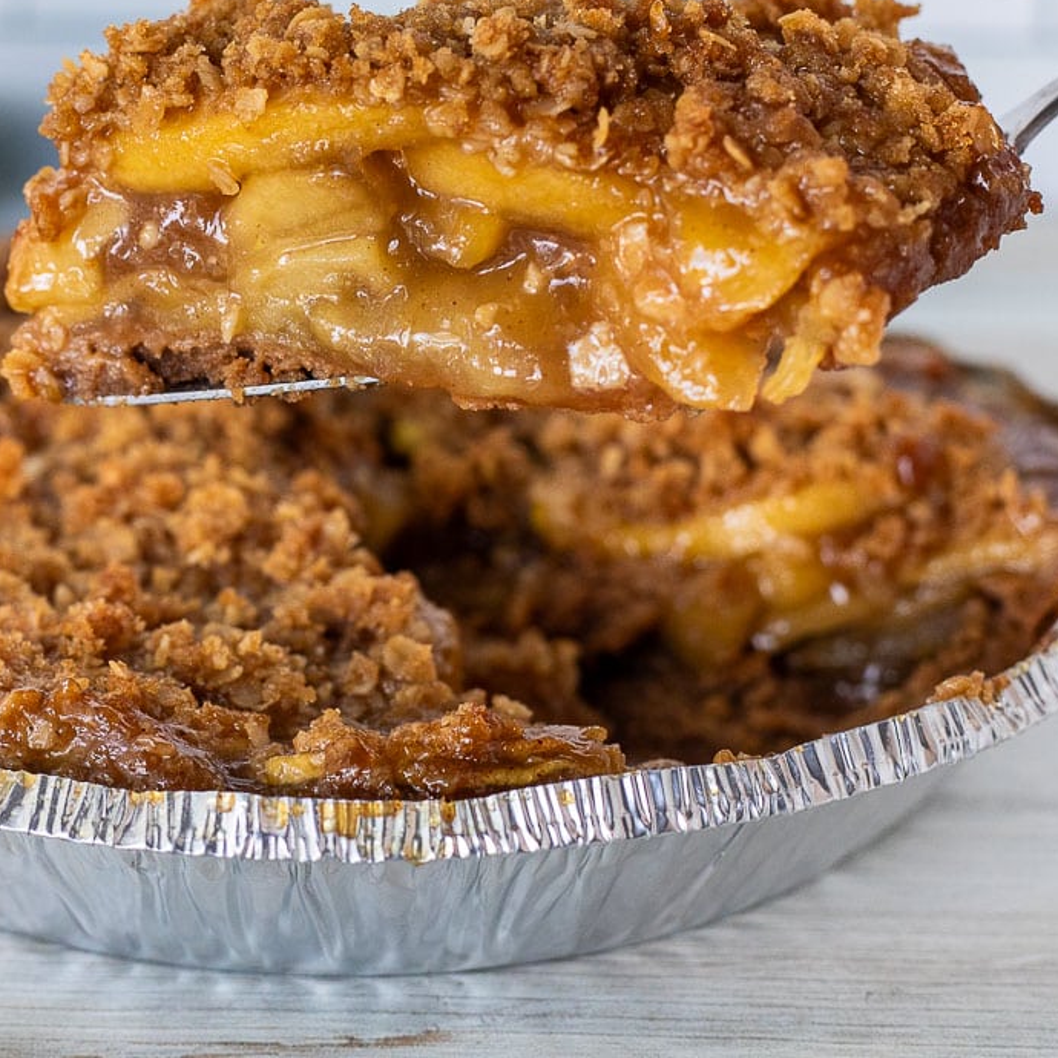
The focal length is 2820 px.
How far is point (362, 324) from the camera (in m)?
0.349
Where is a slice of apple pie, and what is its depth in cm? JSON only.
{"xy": [505, 190], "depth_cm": 33.8}
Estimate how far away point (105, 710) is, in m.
0.325
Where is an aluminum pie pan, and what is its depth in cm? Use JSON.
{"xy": [325, 854], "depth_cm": 31.2}
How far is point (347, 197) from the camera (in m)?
0.343
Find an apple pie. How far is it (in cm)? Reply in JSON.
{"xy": [301, 554], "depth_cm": 36.9}
